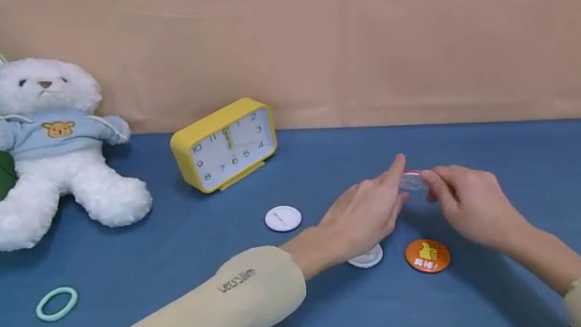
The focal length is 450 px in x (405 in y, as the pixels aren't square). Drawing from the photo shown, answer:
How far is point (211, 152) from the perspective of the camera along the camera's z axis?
1.995ft

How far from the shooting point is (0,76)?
62.1 centimetres

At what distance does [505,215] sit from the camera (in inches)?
17.44

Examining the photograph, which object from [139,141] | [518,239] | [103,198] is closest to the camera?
[518,239]

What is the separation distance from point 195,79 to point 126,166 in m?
0.189

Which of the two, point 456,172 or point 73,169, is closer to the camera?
point 456,172

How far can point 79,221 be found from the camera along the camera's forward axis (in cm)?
60.6

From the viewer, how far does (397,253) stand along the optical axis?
1.756 ft

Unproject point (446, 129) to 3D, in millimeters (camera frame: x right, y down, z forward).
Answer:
(261, -63, 758)

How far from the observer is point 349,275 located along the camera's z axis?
0.517 meters

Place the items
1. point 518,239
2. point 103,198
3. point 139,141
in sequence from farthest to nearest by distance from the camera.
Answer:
point 139,141 → point 103,198 → point 518,239

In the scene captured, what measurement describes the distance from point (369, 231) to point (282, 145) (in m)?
0.290

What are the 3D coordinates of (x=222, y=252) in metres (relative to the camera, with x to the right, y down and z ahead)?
(-0.085, 0.122, 0.547)

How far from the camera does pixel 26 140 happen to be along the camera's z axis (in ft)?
1.962

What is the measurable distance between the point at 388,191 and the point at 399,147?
0.847 feet

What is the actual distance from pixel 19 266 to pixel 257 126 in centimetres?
37.5

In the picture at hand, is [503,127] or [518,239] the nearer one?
[518,239]

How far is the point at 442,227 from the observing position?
0.553m

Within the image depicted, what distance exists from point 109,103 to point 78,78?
0.243 ft

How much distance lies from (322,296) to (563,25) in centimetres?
50.0

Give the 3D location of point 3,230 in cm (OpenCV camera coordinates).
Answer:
(-33.2, 8.6, 50.2)

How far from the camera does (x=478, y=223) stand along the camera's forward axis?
0.446m
